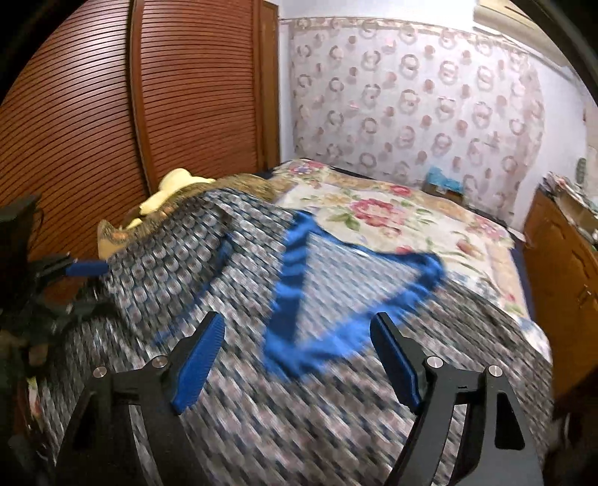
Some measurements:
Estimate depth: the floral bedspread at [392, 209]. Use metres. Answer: 0.971
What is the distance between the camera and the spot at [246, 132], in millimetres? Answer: 1085
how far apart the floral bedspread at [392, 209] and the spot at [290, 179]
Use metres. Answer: 0.533
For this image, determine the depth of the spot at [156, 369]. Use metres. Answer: 0.065
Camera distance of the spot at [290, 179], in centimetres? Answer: 116.6
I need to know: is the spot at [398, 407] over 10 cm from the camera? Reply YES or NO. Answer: YES.
